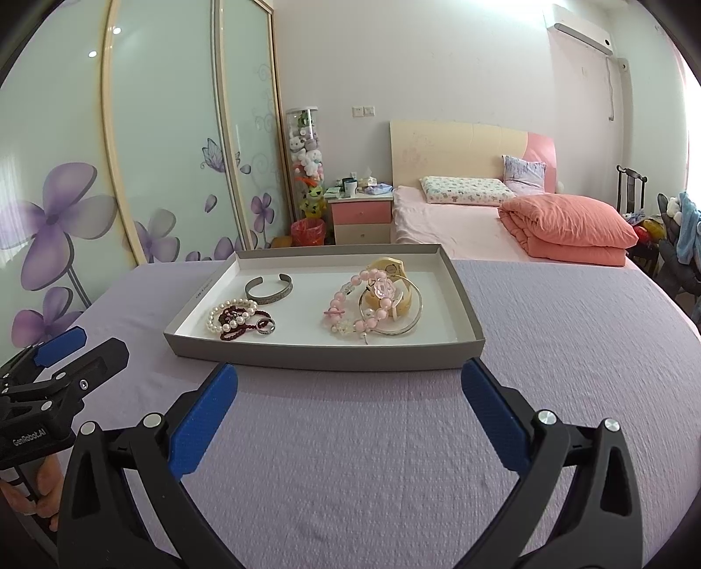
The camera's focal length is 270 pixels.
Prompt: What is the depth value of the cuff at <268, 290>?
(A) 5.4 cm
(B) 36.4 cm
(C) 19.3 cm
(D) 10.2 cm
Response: B

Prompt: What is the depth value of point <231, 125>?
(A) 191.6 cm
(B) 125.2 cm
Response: B

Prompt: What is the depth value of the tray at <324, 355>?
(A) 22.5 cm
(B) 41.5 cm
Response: A

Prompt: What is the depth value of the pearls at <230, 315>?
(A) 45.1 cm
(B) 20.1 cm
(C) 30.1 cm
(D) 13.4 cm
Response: C

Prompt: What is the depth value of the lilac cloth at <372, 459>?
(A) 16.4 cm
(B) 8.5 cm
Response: A

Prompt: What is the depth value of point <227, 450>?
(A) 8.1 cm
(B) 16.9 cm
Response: B

